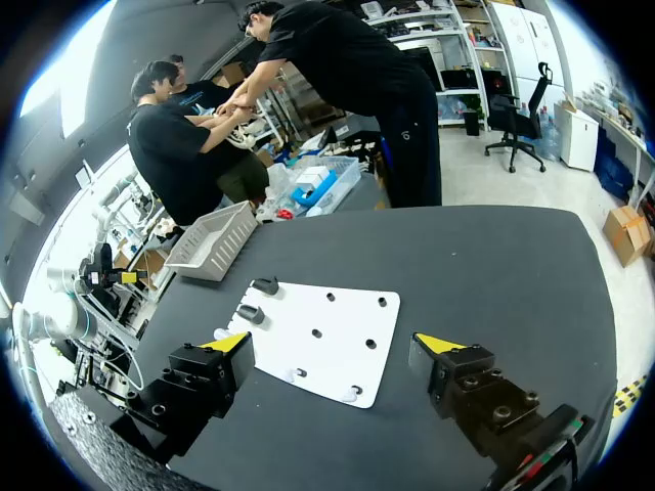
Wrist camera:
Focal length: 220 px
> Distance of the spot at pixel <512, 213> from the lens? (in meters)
0.285
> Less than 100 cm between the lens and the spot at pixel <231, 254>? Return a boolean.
true
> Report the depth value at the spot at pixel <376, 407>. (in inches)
7.9
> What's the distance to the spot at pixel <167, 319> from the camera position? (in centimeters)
50.9
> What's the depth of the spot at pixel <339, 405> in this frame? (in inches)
8.6
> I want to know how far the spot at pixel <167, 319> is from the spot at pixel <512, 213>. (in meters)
0.912
